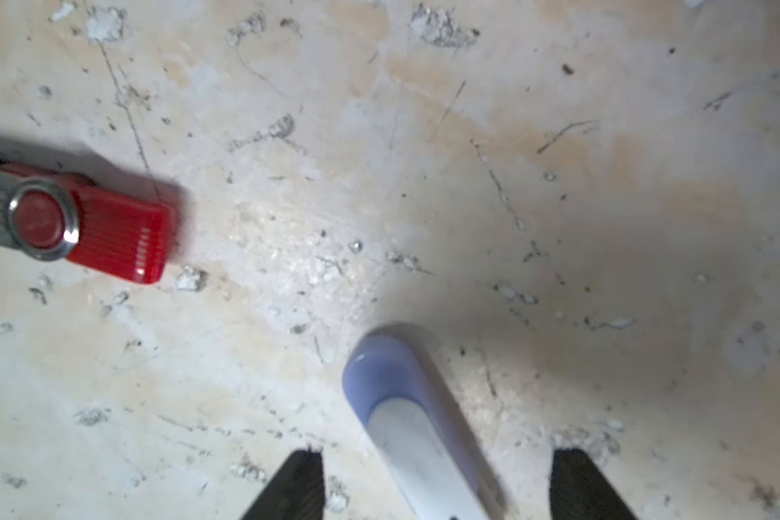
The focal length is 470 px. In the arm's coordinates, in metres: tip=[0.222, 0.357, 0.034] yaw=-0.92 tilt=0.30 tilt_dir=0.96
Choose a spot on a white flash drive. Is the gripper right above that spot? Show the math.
White flash drive: pixel (421, 437)
Spot straight below the gripper: (427, 423)
Offset right in the image ≈ -0.002 m
Offset up in the image ≈ -0.002 m
Image right, in the arm's axes = (cos(yaw), sin(yaw)) = (cos(-0.92), sin(-0.92)) = (0.606, -0.796)
Image up, in the arm's axes = (-sin(yaw), cos(yaw)) = (0.796, 0.606)
Move = offset right · image right + offset up · image up = -0.002 · (0.606, -0.796) + (-0.002) · (0.796, 0.606) = (-0.003, 0.000) m
Goal = tip + move = (0.222, 0.357) + (-0.003, 0.000) = (0.219, 0.357) m
Distance to move = √((-0.003)² + 0.000²) = 0.003 m
Lined up (within 0.02 m)? 0.003 < 0.02, so yes
